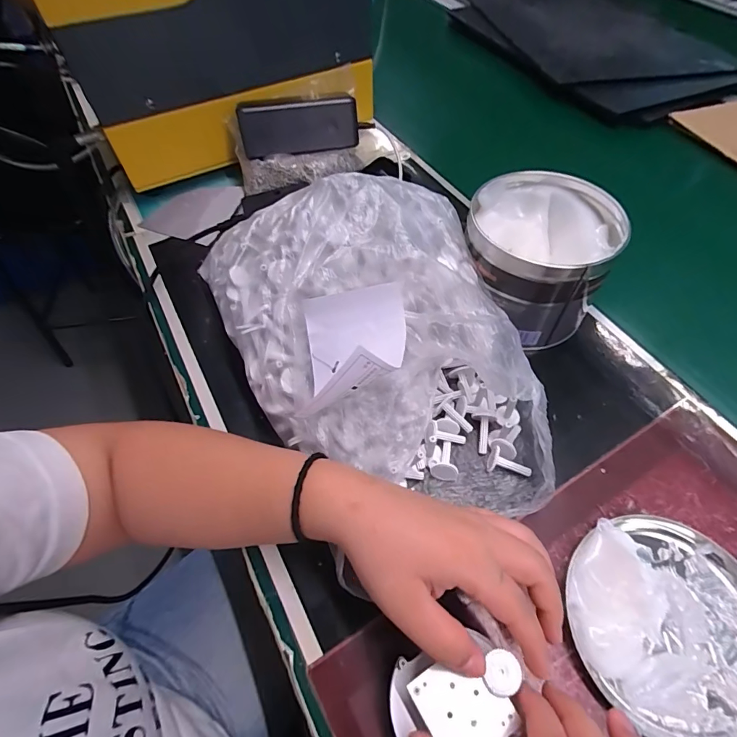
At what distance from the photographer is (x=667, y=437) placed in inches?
13.18

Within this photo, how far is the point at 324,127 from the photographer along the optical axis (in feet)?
1.552

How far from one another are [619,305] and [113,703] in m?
0.816

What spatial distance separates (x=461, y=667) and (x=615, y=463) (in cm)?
20.5

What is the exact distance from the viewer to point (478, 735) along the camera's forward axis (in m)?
0.200

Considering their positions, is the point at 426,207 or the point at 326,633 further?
the point at 426,207

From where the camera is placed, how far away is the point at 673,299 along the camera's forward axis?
0.673m

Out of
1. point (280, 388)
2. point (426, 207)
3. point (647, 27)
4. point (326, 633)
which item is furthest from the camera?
point (647, 27)

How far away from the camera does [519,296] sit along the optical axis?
34.7 cm

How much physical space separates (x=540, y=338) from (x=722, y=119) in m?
0.596

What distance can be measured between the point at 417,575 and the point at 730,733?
0.697 ft

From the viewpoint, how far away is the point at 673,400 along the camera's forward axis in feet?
1.157

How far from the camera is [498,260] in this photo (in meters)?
0.334

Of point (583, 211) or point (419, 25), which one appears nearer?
point (583, 211)

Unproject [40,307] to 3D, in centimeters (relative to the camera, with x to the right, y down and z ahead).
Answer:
(-94.3, -17.4, 124.1)

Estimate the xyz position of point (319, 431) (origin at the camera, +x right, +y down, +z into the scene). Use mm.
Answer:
(-35, 47, 306)

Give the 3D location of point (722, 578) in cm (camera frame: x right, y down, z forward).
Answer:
(24.2, 14.4, 27.4)

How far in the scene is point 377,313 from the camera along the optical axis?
11.91 inches

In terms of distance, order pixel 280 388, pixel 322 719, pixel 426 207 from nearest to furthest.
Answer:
1. pixel 322 719
2. pixel 280 388
3. pixel 426 207

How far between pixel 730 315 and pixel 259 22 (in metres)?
0.804

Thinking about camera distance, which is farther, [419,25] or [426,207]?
[419,25]

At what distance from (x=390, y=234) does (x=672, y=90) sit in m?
0.687

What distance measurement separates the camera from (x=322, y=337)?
313 mm
